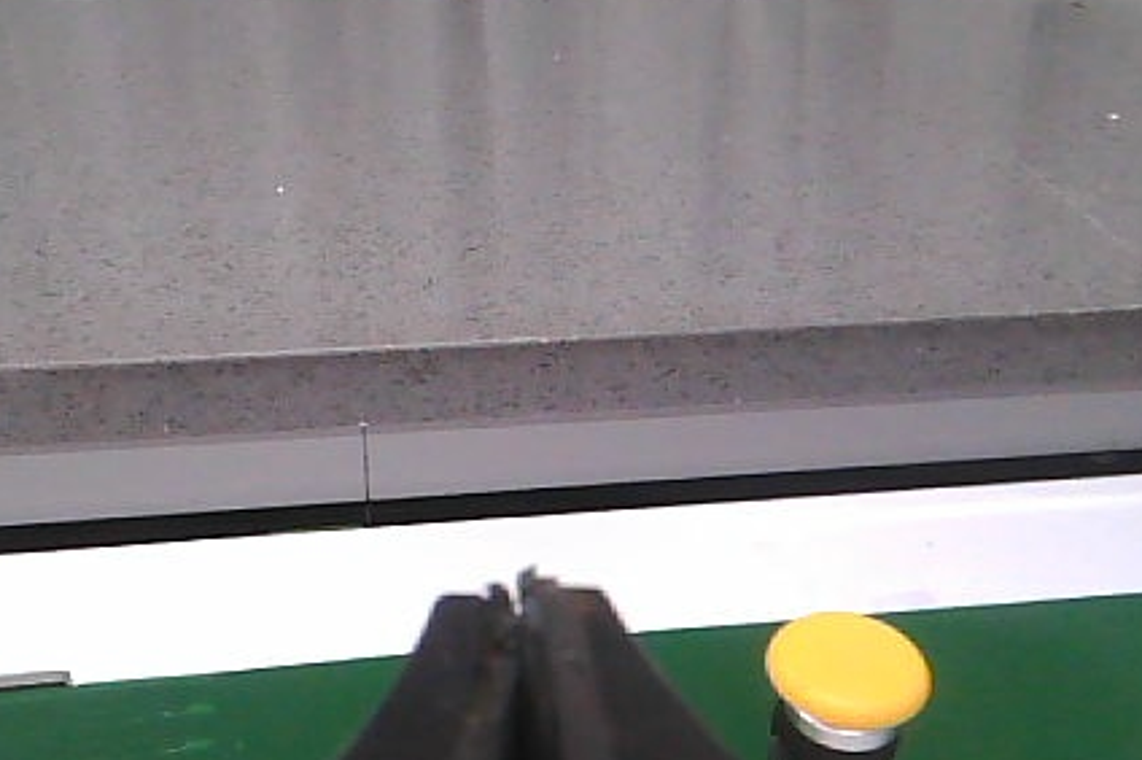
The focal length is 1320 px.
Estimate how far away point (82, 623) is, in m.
0.551
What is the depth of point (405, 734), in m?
0.092
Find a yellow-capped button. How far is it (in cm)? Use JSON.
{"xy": [847, 669], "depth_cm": 33.3}
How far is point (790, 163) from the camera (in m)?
0.754
